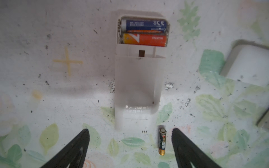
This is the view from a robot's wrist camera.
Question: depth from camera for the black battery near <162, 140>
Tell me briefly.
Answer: Depth: 0.138 m.

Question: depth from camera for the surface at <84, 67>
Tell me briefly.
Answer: Depth: 0.112 m.

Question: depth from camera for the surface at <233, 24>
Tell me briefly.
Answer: Depth: 0.099 m.

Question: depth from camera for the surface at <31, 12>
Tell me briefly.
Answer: Depth: 0.094 m.

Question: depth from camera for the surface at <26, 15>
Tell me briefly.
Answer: Depth: 0.095 m.

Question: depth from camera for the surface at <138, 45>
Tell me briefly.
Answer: Depth: 0.091 m.

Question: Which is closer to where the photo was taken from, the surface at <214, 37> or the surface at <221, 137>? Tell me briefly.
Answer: The surface at <214, 37>, I think.

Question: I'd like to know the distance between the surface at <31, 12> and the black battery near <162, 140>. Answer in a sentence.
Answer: My estimate is 0.210 m.

